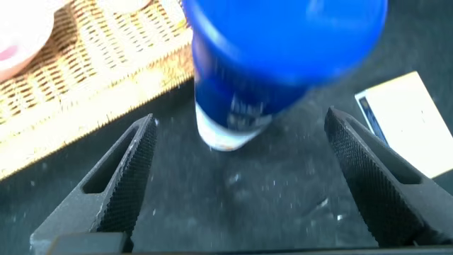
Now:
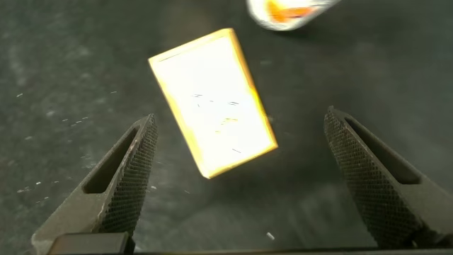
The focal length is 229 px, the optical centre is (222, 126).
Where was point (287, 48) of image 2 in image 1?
[450, 88]
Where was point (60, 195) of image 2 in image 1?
[292, 193]
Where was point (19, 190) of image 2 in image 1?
[263, 186]
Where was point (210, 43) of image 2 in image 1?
[405, 81]
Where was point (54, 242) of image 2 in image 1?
on the gripper
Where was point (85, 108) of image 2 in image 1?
[310, 125]
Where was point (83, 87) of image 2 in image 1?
[309, 110]
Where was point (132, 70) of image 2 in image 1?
[341, 100]
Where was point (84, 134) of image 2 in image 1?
[309, 144]
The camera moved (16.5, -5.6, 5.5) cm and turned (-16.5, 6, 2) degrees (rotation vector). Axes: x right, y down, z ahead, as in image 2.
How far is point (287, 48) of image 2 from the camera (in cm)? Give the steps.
Match in image 1: (450, 88)
Lens distortion: small
Without the rotation = (450, 88) rotated by (16.5, -6, -2) degrees = (422, 14)
Shift in x = 422 - 287 = 135 px
Pixels from centre = 422 - 222 = 200 px
Depth = (focal length · move right - pixels from centre · move ahead) / shift = (229 · 16.5 - 200 · 5.5) / 135 = (3778.5 - 1100) / 135 = 2678.5 / 135 = 19.8 cm
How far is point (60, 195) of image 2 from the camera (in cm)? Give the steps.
Match in image 1: (292, 193)
Lens distortion: small
Without the rotation = (292, 193) rotated by (16.5, -6, -2) degrees = (265, 122)
Shift in x = 265 - 60 = 205 px
Pixels from centre = 265 - 222 = 43 px
Depth = (focal length · move right - pixels from centre · move ahead) / shift = (229 · 16.5 - 43 · 5.5) / 205 = (3778.5 - 236.5) / 205 = 3542 / 205 = 17.3 cm
